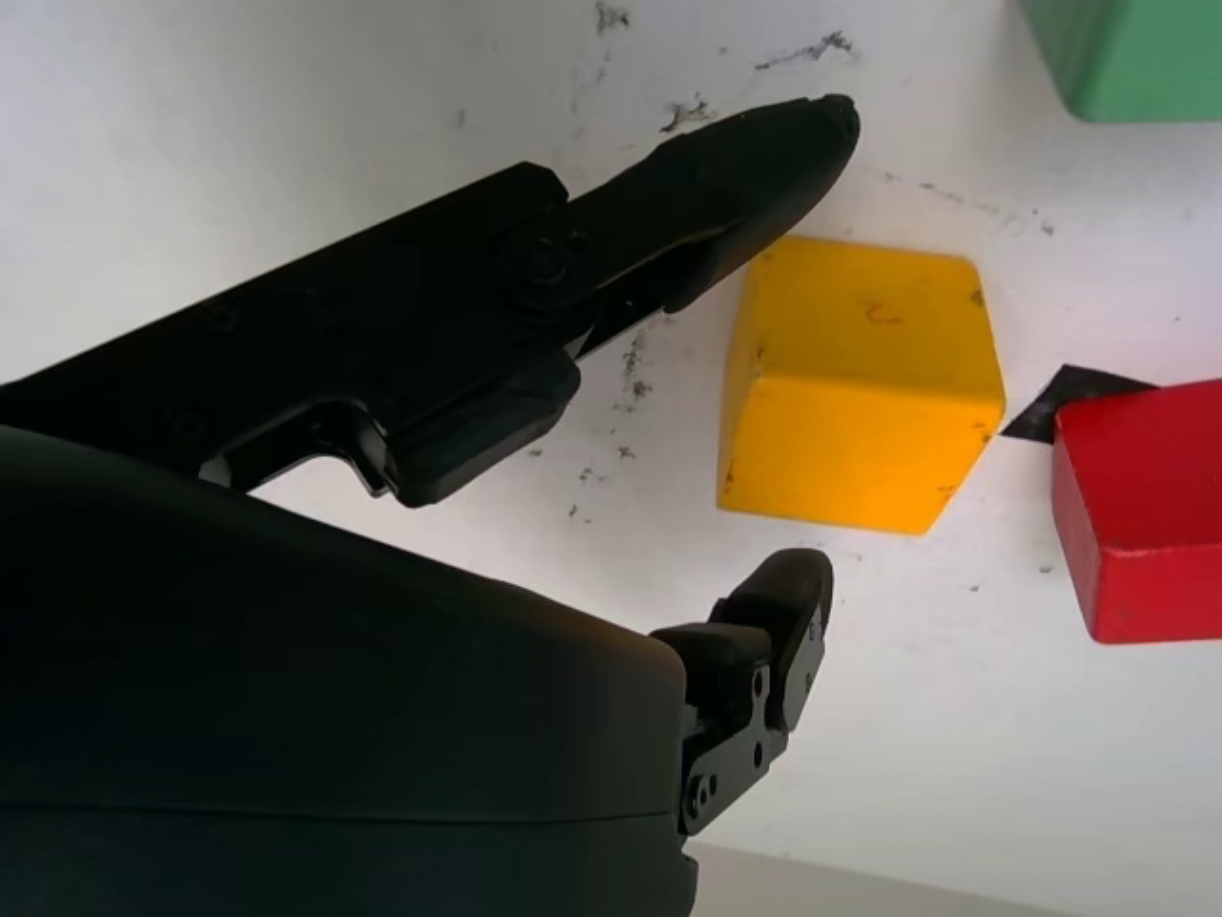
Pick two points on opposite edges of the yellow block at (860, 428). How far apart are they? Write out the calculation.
Real span ≈ 6.2 cm
Edges: (848, 526), (883, 249)
Apparent span = √((883 − 848)² + (526 − 249)²) = 279 px
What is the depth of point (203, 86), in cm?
15.7
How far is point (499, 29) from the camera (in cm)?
14.1
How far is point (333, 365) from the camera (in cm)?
7.7
